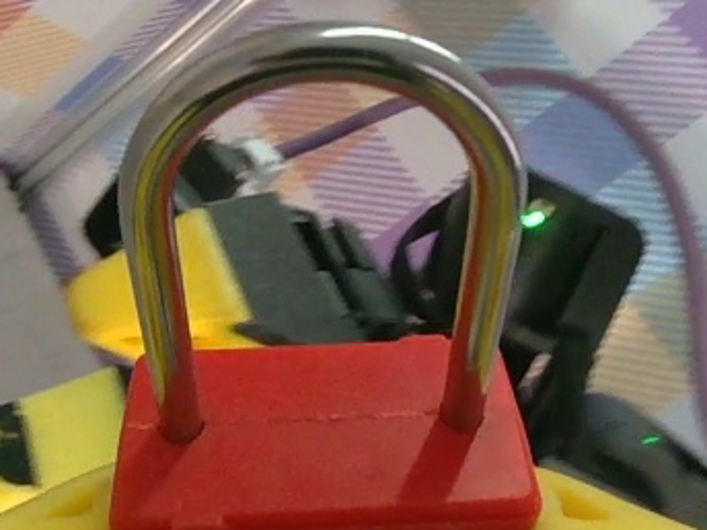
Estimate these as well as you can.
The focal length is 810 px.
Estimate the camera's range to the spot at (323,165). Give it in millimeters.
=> 795
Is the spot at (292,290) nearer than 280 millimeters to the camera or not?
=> Yes
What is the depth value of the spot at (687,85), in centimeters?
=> 69.1
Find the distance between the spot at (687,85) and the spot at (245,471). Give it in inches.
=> 27.8
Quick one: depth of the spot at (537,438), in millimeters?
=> 296
